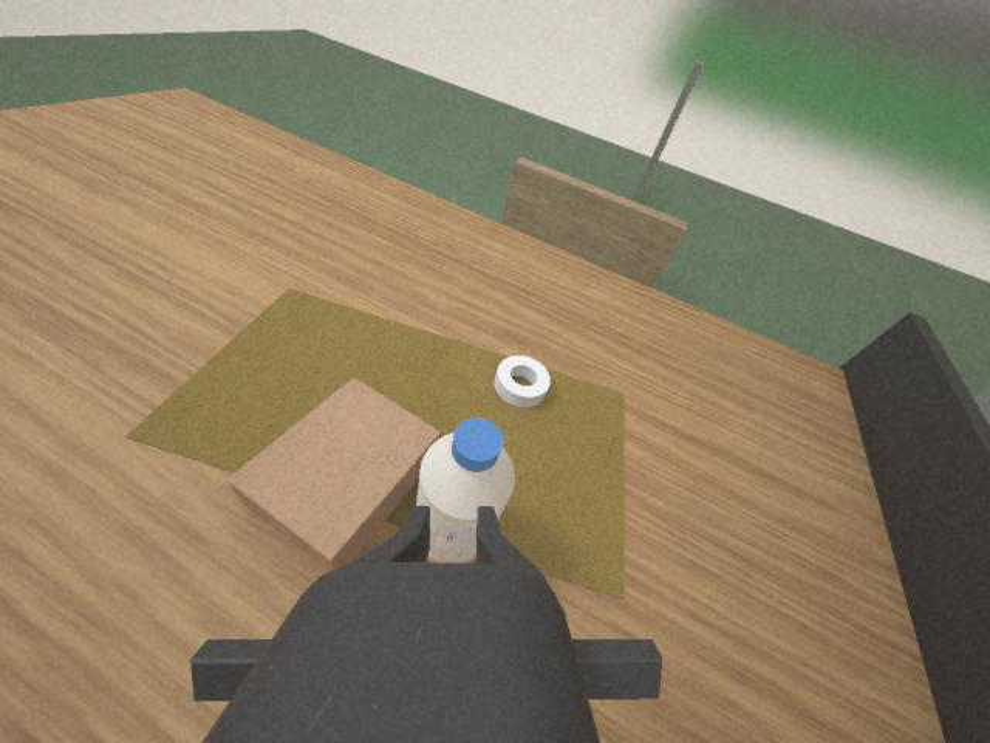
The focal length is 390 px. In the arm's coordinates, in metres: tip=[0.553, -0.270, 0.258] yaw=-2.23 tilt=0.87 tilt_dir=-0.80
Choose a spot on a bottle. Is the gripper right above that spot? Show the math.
Bottle: pixel (463, 486)
Where the gripper would land if lowered straight down: (422, 625)
Offset right in the picture ≈ 0.011 m
Offset up in the picture ≈ 0.054 m
Picture right, in the arm's axes = (cos(yaw), sin(yaw)) = (cos(-2.23), sin(-2.23)) = (-0.612, -0.790)
Picture up, in the arm's axes = (-sin(yaw), cos(yaw)) = (0.790, -0.612)
Move = offset right × picture right + offset up × picture up = 0.011 × (-0.612, -0.790) + 0.054 × (0.790, -0.612) = (0.036, -0.042) m
Target = tip + move = (0.553, -0.270) + (0.036, -0.042) = (0.589, -0.312) m
Distance to move = √(0.036² + (-0.042)²) = 0.055 m
Lined up (within 0.02 m)? 0.055 ≥ 0.02, so no
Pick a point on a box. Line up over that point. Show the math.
Box: pixel (336, 472)
Where the gripper would land if lowered straight down: (422, 625)
Offset right in the picture ≈ -0.079 m
Offset up in the picture ≈ 0.091 m
Picture right, in the arm's axes = (cos(yaw), sin(yaw)) = (cos(-2.23), sin(-2.23)) = (-0.612, -0.790)
Picture up, in the arm's axes = (-sin(yaw), cos(yaw)) = (0.790, -0.612)
Move = offset right × picture right + offset up × picture up = -0.079 × (-0.612, -0.790) + 0.091 × (0.790, -0.612) = (0.120, 0.007) m
Target = tip + move = (0.553, -0.270) + (0.120, 0.007) = (0.673, -0.263) m
Distance to move = √(0.120² + 0.007²) = 0.120 m
Lined up already (within 0.02 m)? 0.120 ≥ 0.02, so no
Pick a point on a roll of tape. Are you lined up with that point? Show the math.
Roll of tape: pixel (528, 372)
Where the gripper would land if lowered straight down: (422, 625)
Offset right in the picture ≈ 0.093 m
Offset up in the picture ≈ 0.253 m
Picture right, in the arm's axes = (cos(yaw), sin(yaw)) = (cos(-2.23), sin(-2.23)) = (-0.612, -0.790)
Picture up, in the arm's axes = (-sin(yaw), cos(yaw)) = (0.790, -0.612)
Move = offset right × picture right + offset up × picture up = 0.093 × (-0.612, -0.790) + 0.253 × (0.790, -0.612) = (0.143, -0.228) m
Target = tip + move = (0.553, -0.270) + (0.143, -0.228) = (0.696, -0.498) m
Distance to move = √(0.143² + (-0.228)²) = 0.269 m
Lined up (within 0.02 m)? 0.269 ≥ 0.02, so no
